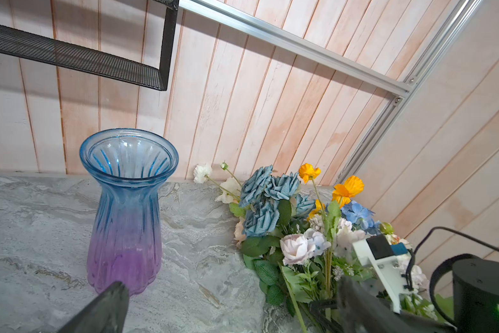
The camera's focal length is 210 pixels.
If the robot grabbed at the view's centre and missed the vase at (130, 159), which way should the next attempt move, left or right?
(A) right (B) left
=> B
Is the vase at (130, 159)'s center x pixel coordinate greater than the peach rose stem at (291, 293)'s?
(A) yes (B) no
=> B
